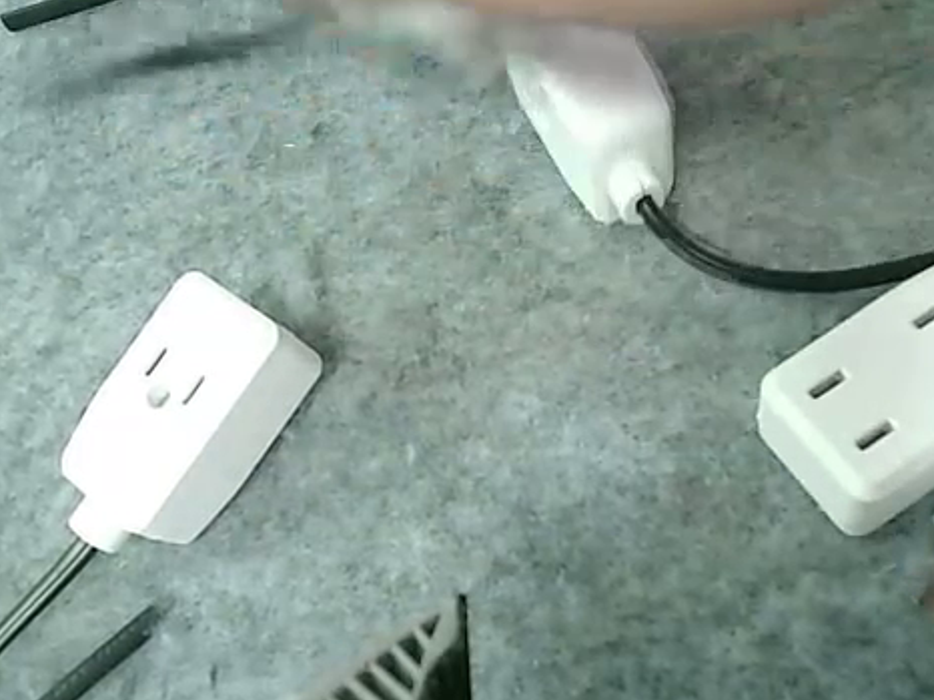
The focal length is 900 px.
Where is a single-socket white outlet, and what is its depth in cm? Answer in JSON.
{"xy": [193, 408], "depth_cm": 16.0}
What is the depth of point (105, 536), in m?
0.162
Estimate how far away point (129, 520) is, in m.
0.158
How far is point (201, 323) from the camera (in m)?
0.163
